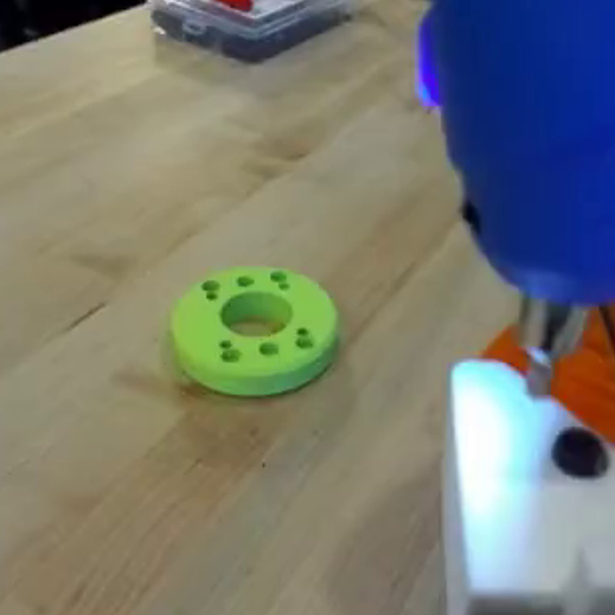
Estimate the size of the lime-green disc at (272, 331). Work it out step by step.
Actual size ≈ 8.6 cm
Opposite edges: (171, 331), (337, 331)
Size in pixels = 337 − 171 = 166 px
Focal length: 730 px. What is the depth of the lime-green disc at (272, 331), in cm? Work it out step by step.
Distance = focal length × actual size ÷ size in pixels = 730 × 8.6 ÷ 166 = 37.8 cm
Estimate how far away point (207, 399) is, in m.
0.368
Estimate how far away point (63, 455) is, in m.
0.332
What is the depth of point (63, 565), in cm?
29.1
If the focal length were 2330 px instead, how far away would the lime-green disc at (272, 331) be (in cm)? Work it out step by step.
Distance = focal length × actual size ÷ size in pixels = 2330 × 8.6 ÷ 166 = 120.7 cm
